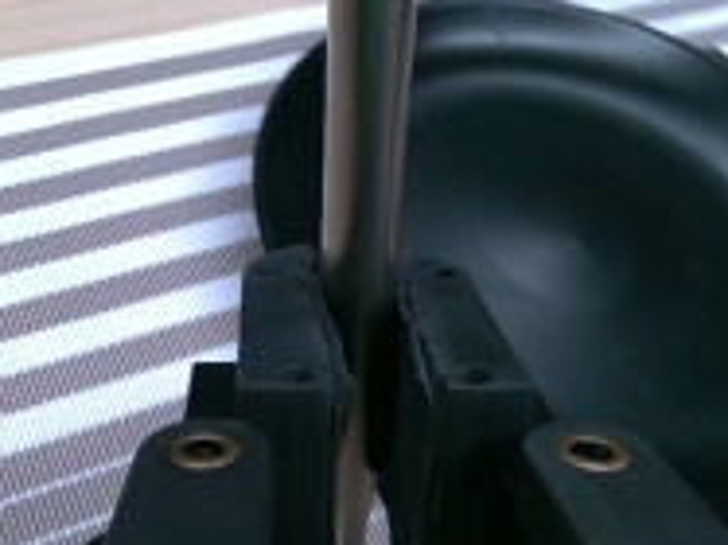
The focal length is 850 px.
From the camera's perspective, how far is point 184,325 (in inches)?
9.47

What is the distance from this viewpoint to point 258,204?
0.779 feet

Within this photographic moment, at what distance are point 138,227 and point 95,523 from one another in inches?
3.77

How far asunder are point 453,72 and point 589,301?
100 mm

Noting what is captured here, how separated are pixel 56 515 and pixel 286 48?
7.86 inches

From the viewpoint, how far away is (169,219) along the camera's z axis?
26.3cm

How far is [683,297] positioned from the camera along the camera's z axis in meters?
0.277

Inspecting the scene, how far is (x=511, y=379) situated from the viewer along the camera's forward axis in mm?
81

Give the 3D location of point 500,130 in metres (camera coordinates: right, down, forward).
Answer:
(0.047, -0.050, 0.304)

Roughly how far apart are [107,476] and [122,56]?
0.543 ft

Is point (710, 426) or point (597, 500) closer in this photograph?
point (597, 500)

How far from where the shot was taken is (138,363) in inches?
9.03

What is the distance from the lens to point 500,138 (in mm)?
302

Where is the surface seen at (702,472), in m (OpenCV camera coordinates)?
(0.088, 0.053, 0.230)

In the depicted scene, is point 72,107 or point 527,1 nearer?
point 72,107

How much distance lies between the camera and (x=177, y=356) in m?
0.233

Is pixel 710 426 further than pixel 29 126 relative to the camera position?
No

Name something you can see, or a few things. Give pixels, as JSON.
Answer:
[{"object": "knife", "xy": [360, 107]}]
